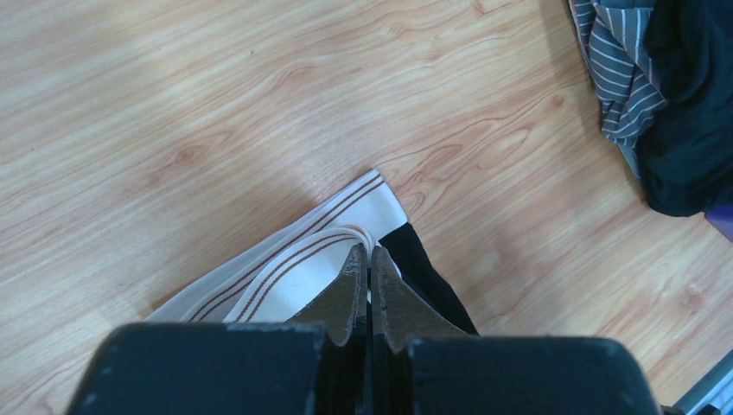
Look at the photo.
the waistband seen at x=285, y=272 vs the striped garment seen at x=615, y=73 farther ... the striped garment
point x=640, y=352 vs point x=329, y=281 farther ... point x=640, y=352
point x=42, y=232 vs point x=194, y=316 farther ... point x=194, y=316
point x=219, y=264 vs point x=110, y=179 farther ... point x=219, y=264
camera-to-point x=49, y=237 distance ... 16 cm
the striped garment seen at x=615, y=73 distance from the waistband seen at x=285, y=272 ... 23 cm
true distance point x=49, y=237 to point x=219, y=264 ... 7 cm
